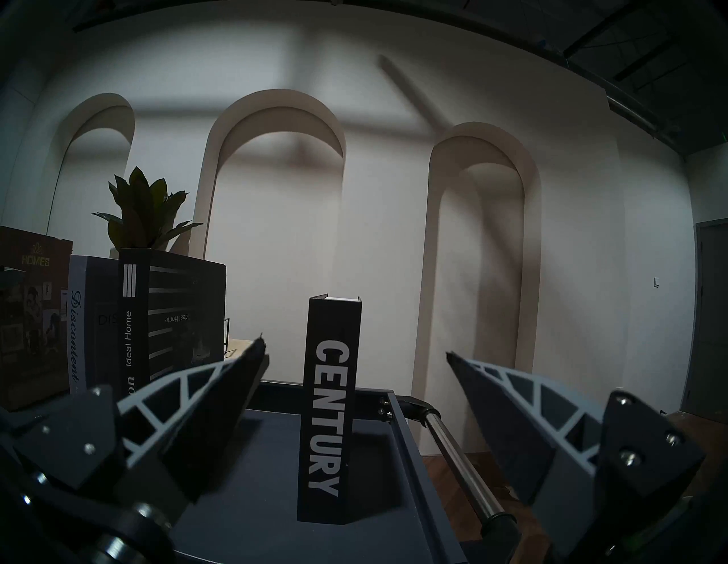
Q: Taking 10 ft as the threshold, is the spot at pixel (226, 194) beyond it from the camera?
A: no
Q: depth from camera for the spot at pixel (501, 27)
A: 5.6 ft
Q: In the actual world, the spot at pixel (606, 188) is how far from the spot at pixel (565, 103)?
A: 2.3 ft
Q: In this picture, how far from the camera is the spot at pixel (157, 298)?
A: 0.8 ft
Q: I need to know if the spot at pixel (184, 195) is closer than 8.4 ft to the camera.
A: yes
Q: Is the spot at pixel (189, 185) farther from the camera than the spot at pixel (565, 103), or is it the other way around?
A: the spot at pixel (565, 103)
Q: How far into the scene is the spot at pixel (606, 188), counting from the camera?
A: 5.8 ft
